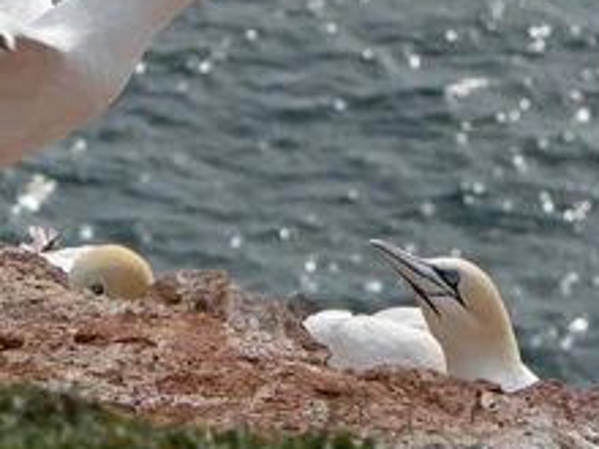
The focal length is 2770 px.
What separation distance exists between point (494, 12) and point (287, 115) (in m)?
1.95

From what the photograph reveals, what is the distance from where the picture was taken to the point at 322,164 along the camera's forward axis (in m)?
18.2

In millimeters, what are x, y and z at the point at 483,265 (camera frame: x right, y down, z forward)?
(1150, 254, 17507)

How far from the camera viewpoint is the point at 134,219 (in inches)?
688

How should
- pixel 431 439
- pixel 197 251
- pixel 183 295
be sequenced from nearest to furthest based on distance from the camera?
pixel 431 439
pixel 183 295
pixel 197 251

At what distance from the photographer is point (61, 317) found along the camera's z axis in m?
9.48

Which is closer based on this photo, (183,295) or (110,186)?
(183,295)

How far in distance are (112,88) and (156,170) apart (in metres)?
9.68

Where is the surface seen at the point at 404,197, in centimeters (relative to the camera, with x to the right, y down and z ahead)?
(67, -18, 1793)

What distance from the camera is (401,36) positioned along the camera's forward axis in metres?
19.3

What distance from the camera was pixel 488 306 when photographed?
11.5 meters

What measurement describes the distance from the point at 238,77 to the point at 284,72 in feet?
1.05

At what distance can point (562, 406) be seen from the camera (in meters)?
9.43

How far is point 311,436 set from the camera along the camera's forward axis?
6599 millimetres

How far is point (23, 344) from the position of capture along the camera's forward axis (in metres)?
8.83

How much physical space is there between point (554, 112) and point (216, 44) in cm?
240

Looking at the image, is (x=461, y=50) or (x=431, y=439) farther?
(x=461, y=50)

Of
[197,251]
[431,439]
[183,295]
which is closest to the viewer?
[431,439]

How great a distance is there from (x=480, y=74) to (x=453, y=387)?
404 inches

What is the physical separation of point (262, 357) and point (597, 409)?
124 cm

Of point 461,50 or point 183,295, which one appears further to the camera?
point 461,50

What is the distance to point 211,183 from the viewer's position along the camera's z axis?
1794cm

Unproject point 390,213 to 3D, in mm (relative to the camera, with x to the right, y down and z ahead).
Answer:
(581, -70, 17791)
